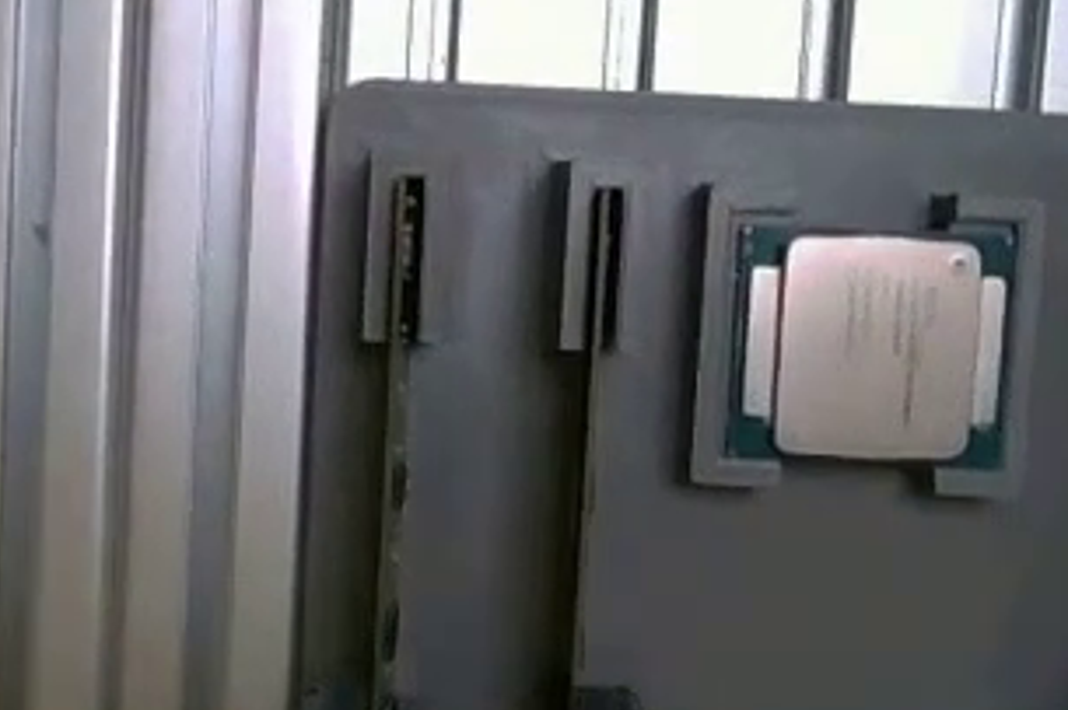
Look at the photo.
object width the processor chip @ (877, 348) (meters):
0.040
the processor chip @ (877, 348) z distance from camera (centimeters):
26.1
